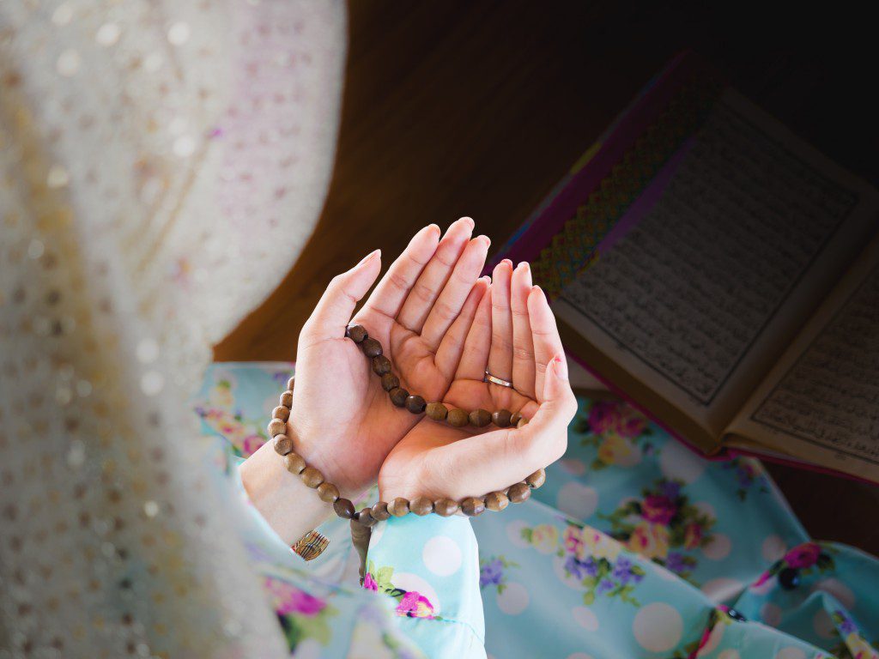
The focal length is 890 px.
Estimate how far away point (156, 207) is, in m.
0.284
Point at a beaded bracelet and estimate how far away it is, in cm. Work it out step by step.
Location: (397, 504)
Edges: (276, 451), (545, 473)
Size in the image = sqrt((545 - 276)^2 + (473 - 451)^2) = 270 px
Real size ≈ 17.5 cm
Depth = focal length * real size / size in the image = 890 * 17.5 / 270 = 57.7 cm
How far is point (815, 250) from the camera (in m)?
0.793
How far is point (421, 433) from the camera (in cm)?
59.1
